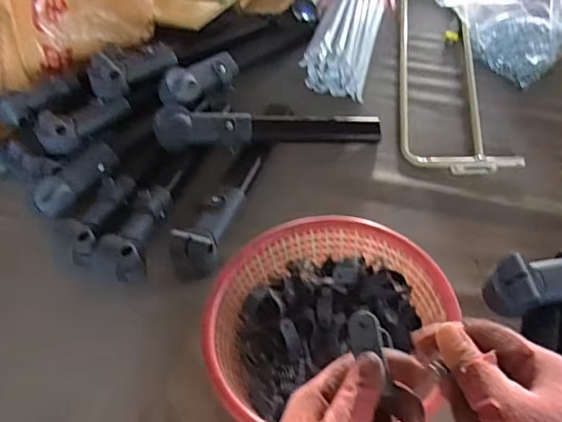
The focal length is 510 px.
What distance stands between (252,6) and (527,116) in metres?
0.623

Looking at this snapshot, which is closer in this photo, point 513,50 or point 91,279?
point 91,279

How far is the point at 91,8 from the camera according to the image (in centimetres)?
108.8

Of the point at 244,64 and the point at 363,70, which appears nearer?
the point at 363,70

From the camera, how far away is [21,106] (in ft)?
3.239

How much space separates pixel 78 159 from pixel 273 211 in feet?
1.156

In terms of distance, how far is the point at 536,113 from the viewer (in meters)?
0.908

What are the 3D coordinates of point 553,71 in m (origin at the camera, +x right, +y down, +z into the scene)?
(0.540, -0.276, 0.991)

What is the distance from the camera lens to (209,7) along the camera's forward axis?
1.061 metres

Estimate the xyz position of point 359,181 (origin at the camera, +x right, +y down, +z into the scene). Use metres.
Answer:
(0.135, -0.050, 0.874)

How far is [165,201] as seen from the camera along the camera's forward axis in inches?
33.13

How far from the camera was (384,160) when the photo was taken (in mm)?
894

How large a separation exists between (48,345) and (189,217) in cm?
33.7

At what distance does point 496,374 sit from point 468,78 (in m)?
0.829

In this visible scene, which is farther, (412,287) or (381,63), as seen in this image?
(381,63)

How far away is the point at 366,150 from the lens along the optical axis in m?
0.910

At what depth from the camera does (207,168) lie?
0.882 m

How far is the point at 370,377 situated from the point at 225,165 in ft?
2.025

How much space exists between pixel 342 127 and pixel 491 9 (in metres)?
0.447

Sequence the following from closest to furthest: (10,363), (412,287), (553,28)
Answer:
(412,287) → (10,363) → (553,28)

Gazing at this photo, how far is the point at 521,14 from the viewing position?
1028 mm

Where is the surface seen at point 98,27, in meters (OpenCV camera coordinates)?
(-0.391, -0.393, 1.114)

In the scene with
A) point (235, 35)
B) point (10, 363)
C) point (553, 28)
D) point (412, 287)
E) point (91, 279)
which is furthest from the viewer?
point (235, 35)
